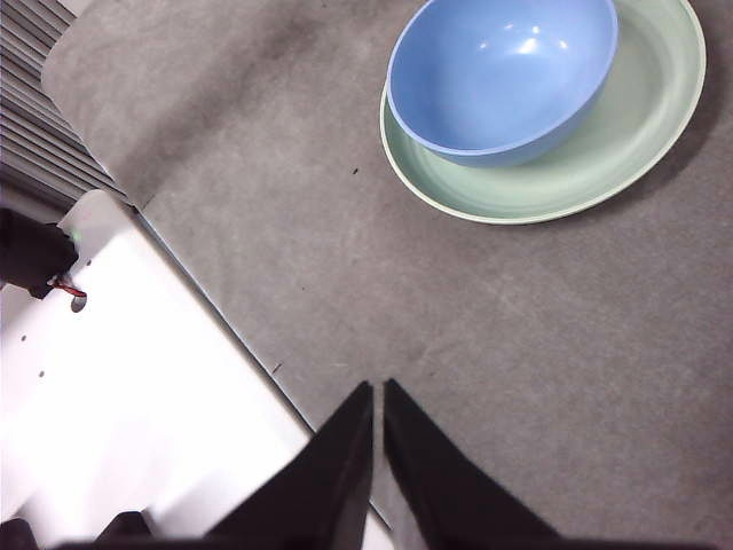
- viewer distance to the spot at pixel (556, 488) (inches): 10.8
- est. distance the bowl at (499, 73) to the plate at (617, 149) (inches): 4.1
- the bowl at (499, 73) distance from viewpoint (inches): 14.4
